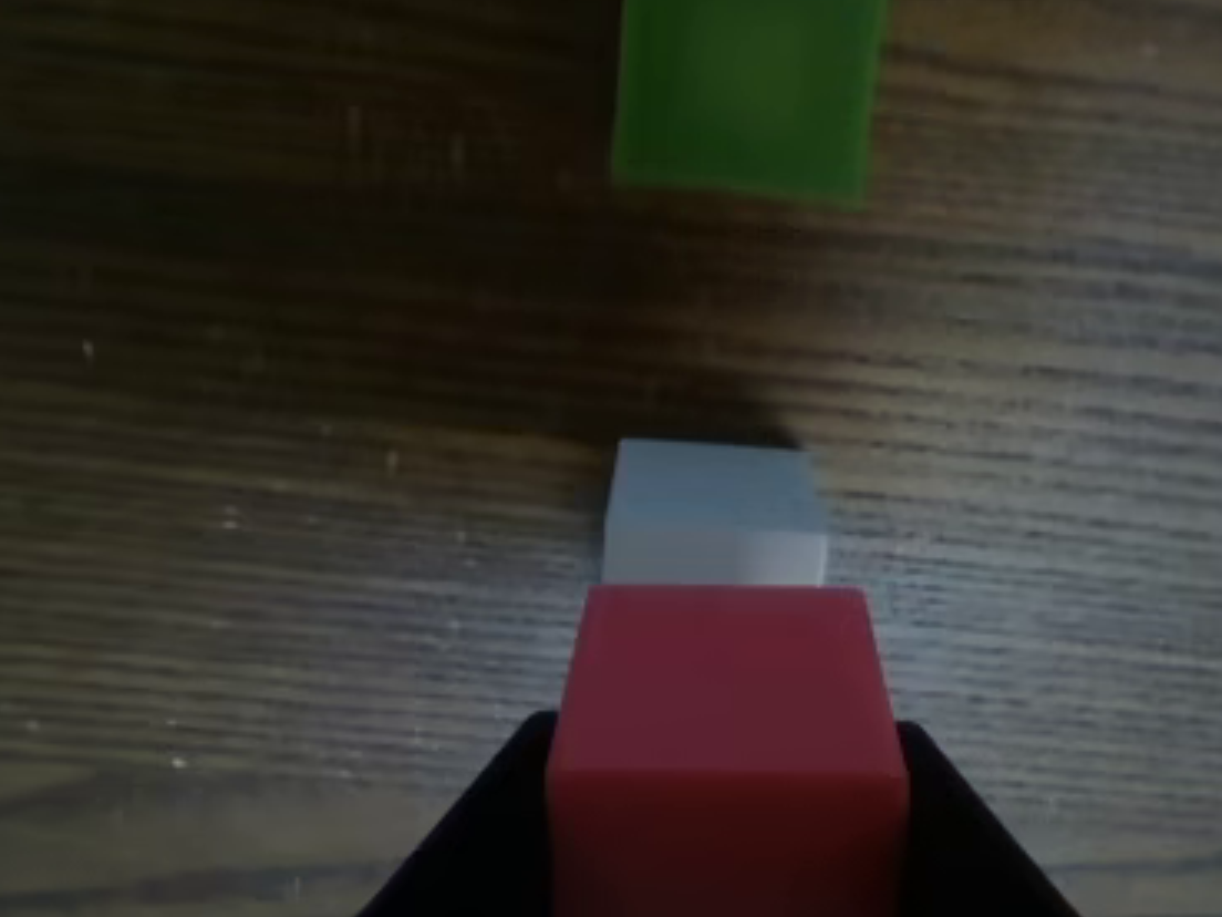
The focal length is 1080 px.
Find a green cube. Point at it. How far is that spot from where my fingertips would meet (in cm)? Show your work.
Where the fingertips would meet: at (713, 786), depth ≈ 9.6 cm
Green cube: at (752, 1), depth ≈ 10.6 cm
Ahead = object depth − fingertip depth = 10.6 − 9.6 = 1.0 cm
Right of the fingertips ≈ 0.4 cm
Down from the fingertips ≈ -7.4 cm
Total distance = √(ahead² + right² + down²) = √(1.0² + 0.4² + (-7.4)²) = 7.5 cm
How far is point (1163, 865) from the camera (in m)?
0.173
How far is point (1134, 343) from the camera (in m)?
0.146
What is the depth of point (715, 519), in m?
0.123
